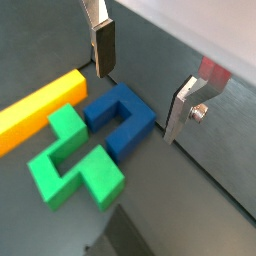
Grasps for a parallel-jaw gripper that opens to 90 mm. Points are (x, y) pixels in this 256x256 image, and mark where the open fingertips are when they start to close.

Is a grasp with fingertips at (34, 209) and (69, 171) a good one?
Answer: Yes

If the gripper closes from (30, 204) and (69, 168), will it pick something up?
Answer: Yes

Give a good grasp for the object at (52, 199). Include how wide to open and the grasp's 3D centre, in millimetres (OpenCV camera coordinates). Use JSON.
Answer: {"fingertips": [[35, 197], [64, 171]], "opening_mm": 50, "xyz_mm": [-118, 65, 246]}

